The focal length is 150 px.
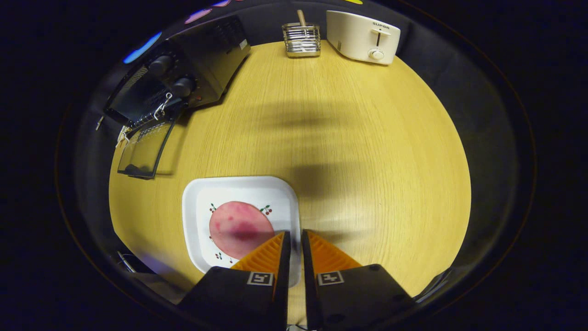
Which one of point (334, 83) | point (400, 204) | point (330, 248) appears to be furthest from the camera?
point (334, 83)

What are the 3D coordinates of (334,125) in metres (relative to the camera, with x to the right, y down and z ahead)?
(0.048, -0.068, 0.183)

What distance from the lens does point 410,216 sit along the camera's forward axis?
0.150 metres

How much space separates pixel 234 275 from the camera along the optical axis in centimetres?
6.2

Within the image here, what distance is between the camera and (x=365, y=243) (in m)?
0.151

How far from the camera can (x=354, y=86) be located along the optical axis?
0.626 ft

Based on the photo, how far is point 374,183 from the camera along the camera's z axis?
16.5 centimetres

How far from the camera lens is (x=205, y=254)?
162mm

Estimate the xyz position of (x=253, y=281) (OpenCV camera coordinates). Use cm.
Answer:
(-2.4, 7.0, 5.9)

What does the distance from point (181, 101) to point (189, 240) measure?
0.844 feet

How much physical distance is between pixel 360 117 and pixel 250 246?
0.241 metres

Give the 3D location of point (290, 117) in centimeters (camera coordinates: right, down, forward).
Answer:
(-1.0, -8.3, 19.0)

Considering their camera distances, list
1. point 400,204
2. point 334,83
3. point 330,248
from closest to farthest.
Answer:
1. point 330,248
2. point 400,204
3. point 334,83

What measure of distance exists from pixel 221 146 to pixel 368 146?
201mm

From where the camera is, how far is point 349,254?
5.92 inches

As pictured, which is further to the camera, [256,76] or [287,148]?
[256,76]

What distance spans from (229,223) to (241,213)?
0.085ft

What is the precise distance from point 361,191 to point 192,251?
0.260 metres

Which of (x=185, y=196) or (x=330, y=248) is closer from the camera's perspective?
(x=330, y=248)

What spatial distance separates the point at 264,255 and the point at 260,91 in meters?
0.251

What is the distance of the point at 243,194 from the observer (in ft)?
0.572

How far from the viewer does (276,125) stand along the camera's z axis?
191 mm

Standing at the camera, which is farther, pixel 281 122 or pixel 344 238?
pixel 281 122
